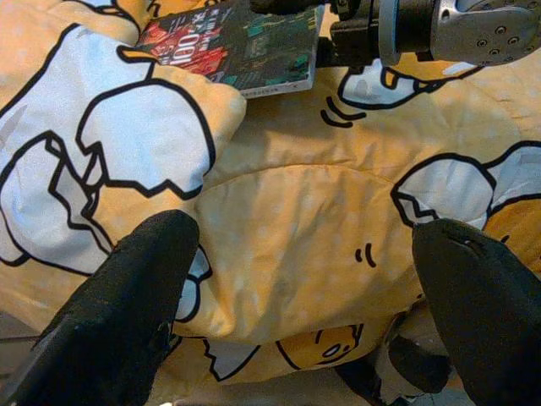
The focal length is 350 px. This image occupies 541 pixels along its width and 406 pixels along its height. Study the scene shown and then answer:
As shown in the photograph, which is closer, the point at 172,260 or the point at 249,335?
the point at 172,260

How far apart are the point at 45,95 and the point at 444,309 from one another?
13.21 inches

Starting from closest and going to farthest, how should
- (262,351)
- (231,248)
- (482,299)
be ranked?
(482,299) → (231,248) → (262,351)

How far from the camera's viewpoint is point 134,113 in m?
0.286

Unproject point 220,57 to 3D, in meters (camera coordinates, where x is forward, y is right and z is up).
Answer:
(0.332, -0.052, 0.143)

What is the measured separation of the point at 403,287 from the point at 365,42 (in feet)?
0.853

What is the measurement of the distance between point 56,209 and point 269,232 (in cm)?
18.1

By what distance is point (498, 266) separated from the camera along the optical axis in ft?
0.234

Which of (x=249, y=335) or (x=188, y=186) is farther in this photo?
(x=249, y=335)

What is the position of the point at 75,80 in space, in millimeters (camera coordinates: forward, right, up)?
(294, -171, 107)

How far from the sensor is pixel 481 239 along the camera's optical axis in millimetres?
80

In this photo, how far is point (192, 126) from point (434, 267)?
240 millimetres

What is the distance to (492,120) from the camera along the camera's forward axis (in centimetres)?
34.1

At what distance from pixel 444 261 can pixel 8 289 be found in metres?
0.386

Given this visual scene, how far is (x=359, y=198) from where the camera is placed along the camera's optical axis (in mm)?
328

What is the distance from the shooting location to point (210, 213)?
1.015 feet

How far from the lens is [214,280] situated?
1.045ft

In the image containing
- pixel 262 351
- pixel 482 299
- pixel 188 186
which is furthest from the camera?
pixel 262 351

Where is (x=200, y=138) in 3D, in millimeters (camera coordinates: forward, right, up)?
(283, -60, 55)

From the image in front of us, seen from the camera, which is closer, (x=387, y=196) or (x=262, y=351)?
(x=387, y=196)

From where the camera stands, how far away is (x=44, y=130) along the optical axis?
0.932 ft

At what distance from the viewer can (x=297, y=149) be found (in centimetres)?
32.4
